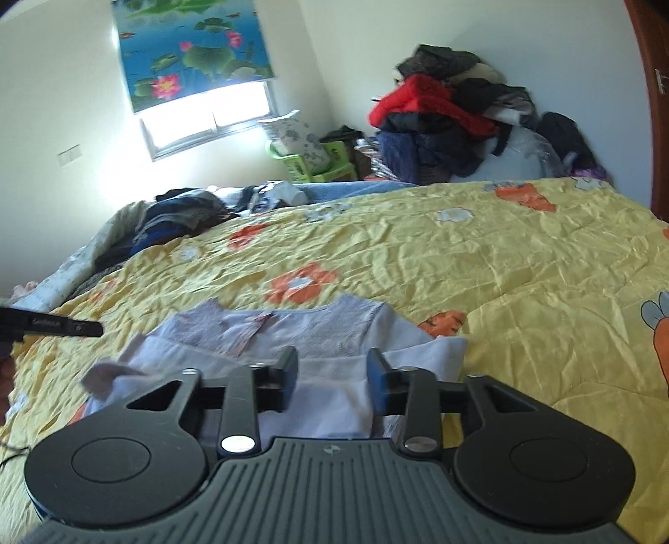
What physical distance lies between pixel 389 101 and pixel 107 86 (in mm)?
1967

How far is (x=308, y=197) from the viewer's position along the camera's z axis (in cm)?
91.7

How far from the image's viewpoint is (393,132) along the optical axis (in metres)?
1.473

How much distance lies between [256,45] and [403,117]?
5.694ft

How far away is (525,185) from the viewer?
0.533 m

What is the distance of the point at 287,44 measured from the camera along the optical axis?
7.368 feet

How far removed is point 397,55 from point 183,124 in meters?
1.703

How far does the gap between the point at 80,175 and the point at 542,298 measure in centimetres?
245.9

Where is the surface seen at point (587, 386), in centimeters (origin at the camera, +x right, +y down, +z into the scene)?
(18.9, 7.8, 16.1)

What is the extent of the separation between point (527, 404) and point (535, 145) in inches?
63.30

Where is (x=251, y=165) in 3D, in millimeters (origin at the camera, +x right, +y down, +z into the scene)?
(-640, -945, 2391)

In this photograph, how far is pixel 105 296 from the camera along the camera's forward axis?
1.911ft

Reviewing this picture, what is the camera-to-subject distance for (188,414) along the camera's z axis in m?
0.066

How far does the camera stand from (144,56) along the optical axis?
61.57 inches

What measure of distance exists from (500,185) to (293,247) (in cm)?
44.6

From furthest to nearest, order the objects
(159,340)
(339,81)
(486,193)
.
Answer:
(339,81)
(486,193)
(159,340)

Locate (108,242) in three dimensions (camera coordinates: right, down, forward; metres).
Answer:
(-0.898, -0.153, 1.028)

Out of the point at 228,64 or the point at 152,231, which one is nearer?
the point at 152,231

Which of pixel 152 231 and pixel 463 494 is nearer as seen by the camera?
pixel 463 494

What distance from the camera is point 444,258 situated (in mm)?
370

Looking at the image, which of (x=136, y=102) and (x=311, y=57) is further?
(x=311, y=57)

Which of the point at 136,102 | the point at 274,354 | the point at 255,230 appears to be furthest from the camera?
the point at 136,102

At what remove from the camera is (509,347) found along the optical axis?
223 millimetres
